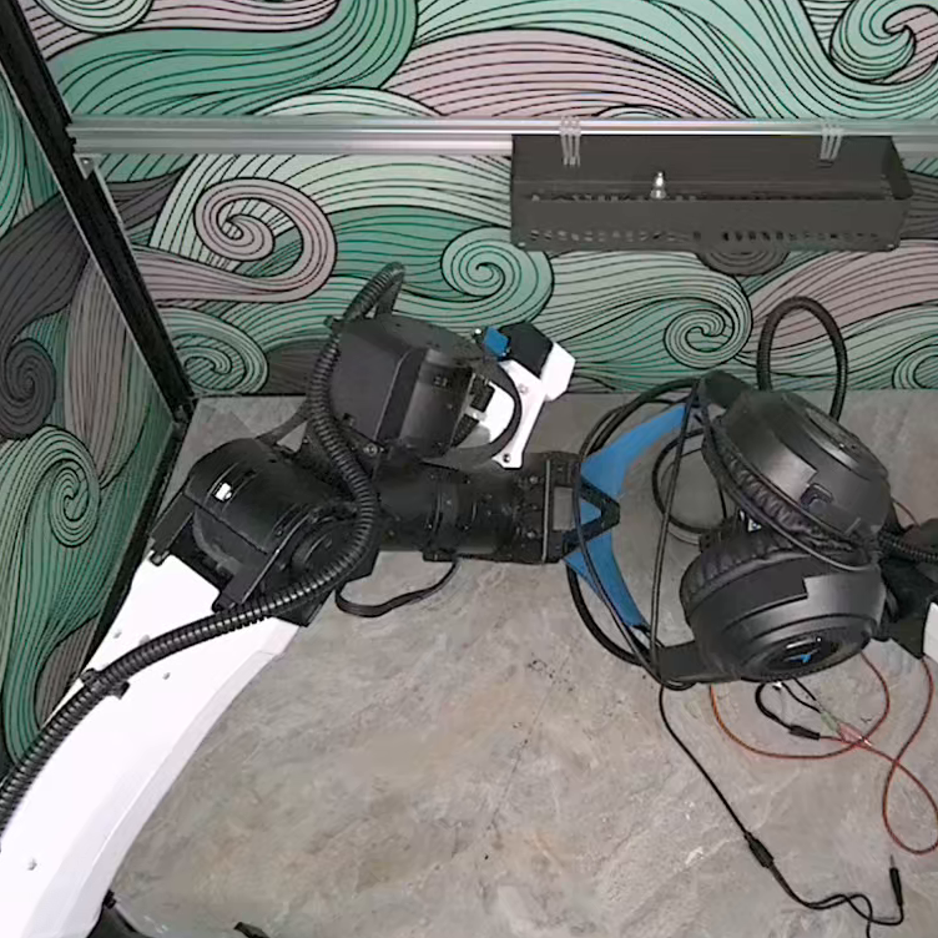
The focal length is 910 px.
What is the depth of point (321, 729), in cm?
93.5
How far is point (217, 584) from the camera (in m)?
0.40
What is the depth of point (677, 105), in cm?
97.7
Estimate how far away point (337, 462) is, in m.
0.44
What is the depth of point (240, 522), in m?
0.41
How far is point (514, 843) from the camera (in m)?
0.86
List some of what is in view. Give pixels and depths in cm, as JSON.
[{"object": "black perforated metal tray", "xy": [716, 192], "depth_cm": 98.3}]
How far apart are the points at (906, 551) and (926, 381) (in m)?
0.78
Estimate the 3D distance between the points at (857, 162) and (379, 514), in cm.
76.0
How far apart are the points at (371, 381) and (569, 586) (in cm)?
20.7
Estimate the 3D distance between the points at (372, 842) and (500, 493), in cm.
49.9
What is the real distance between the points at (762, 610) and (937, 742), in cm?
61.6
